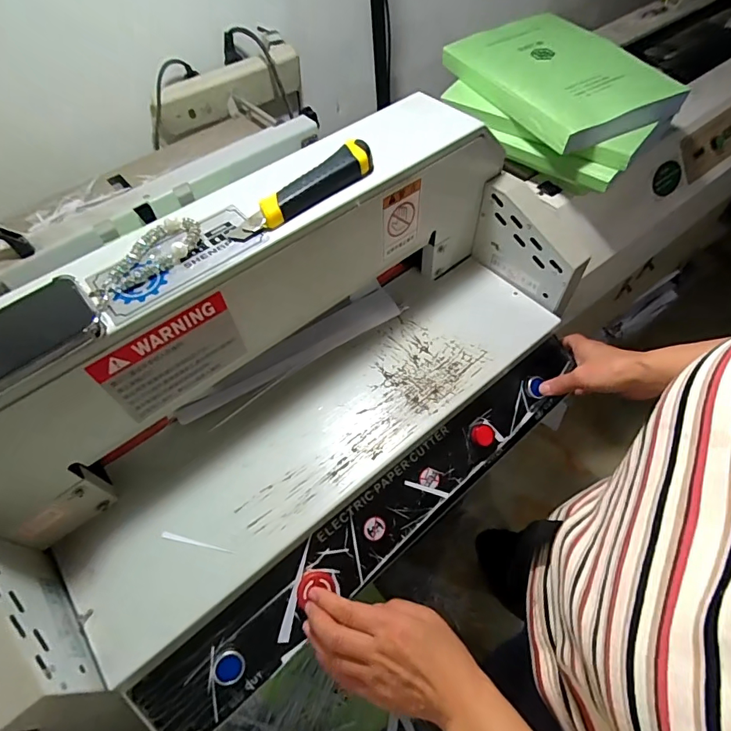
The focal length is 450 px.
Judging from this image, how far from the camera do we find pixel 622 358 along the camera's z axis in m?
0.478

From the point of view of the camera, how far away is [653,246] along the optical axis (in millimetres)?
869

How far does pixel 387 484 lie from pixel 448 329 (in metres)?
0.209

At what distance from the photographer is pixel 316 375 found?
0.539m

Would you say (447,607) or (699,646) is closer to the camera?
(699,646)

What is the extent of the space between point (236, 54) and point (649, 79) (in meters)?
0.747

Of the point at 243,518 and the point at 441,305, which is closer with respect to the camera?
the point at 243,518

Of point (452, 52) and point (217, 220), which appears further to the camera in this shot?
point (452, 52)

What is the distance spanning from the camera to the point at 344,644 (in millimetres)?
385

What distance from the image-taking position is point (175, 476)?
474 mm

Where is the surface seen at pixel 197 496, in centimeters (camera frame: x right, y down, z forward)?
(-17.2, 13.4, 46.0)

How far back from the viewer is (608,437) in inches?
54.74

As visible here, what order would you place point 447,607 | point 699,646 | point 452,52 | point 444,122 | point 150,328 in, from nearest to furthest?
point 699,646
point 150,328
point 444,122
point 452,52
point 447,607

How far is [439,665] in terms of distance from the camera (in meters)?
0.364

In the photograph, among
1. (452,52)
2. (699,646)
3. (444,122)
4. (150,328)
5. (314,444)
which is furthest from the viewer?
(452,52)

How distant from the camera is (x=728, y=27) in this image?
4.110 ft

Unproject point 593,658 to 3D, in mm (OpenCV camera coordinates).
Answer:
(117, 150, 230)

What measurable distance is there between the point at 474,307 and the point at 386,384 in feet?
0.544

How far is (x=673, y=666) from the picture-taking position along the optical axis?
17.7 cm

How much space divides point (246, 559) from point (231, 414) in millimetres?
159

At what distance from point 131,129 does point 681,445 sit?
4.941ft

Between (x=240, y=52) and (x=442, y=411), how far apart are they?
0.862 meters

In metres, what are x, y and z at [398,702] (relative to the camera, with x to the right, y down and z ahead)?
(0.028, 0.282, 0.375)
